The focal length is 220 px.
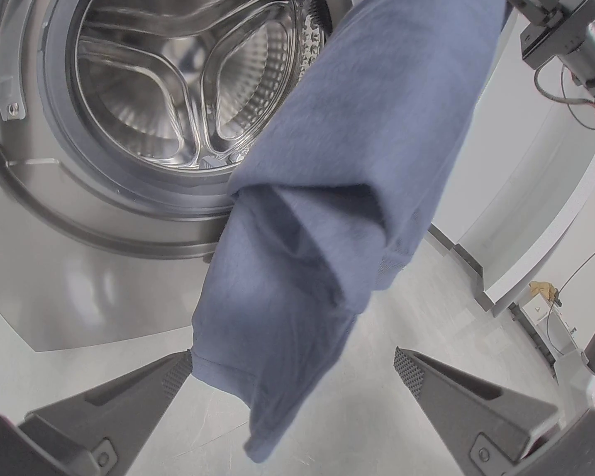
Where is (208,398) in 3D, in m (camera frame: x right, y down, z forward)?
(-0.167, 0.304, 0.324)

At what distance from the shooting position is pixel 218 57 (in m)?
0.339

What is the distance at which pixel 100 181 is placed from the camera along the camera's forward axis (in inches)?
5.86

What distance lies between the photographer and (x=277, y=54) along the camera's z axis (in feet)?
1.306

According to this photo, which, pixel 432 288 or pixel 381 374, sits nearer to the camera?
pixel 381 374

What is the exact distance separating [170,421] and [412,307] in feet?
3.205

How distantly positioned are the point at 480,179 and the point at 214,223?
253.7 centimetres

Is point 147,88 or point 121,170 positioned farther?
point 147,88

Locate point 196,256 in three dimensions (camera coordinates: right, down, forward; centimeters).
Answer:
(-14.1, 2.5, 27.8)

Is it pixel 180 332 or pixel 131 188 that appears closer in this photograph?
pixel 131 188

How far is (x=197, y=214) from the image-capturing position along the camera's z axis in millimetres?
240

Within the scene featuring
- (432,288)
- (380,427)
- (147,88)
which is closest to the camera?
(147,88)

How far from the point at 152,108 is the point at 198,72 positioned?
11.8 centimetres

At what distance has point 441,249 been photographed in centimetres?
192.4

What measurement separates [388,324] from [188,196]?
2.558 feet

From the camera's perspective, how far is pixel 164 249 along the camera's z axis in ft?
0.794

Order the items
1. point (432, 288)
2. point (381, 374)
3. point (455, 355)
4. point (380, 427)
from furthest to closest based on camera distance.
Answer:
point (432, 288) > point (455, 355) > point (381, 374) > point (380, 427)

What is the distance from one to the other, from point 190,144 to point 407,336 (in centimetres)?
93.3

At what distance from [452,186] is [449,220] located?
0.374 m

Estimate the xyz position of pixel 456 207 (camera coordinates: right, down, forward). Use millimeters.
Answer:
(1709, -338, 1993)

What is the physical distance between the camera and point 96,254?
0.182 meters

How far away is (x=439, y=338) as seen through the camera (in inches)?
31.45

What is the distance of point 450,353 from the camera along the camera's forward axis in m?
0.749
